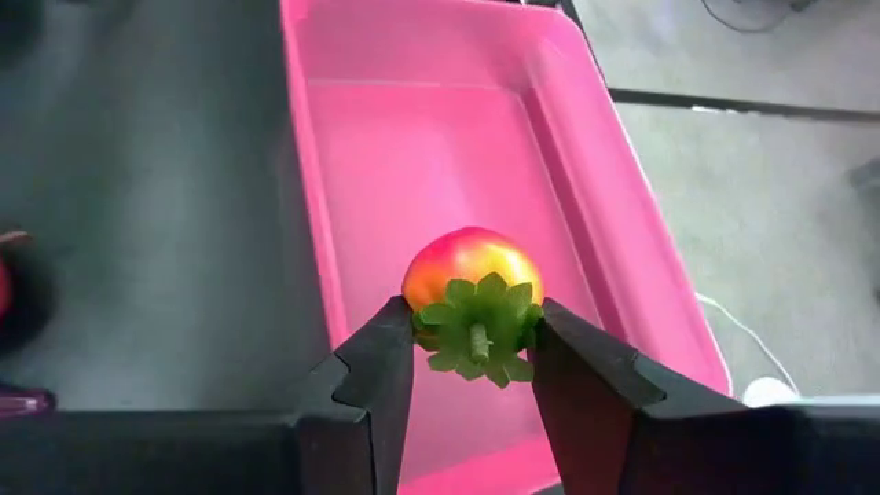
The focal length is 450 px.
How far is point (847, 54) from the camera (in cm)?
267.7
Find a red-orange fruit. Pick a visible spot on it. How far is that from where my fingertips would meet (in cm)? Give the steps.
Where the fingertips would meet: pixel (481, 321), depth ~ 10.9 cm
Red-orange fruit: pixel (472, 272), depth ~ 9.5 cm
Forward = object depth - fingertip depth = 9.5 - 10.9 = -1.4 cm
Right of the fingertips ~ -0.3 cm
Down from the fingertips ~ -1.3 cm
Total distance = sqrt(forward**2 + right**2 + down**2) = sqrt((-1.4)**2 + (-0.3)**2 + (-1.3)**2) = 1.9 cm
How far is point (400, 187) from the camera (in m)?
0.273
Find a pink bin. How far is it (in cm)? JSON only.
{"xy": [414, 124], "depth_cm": 29.5}
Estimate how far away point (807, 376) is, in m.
1.535
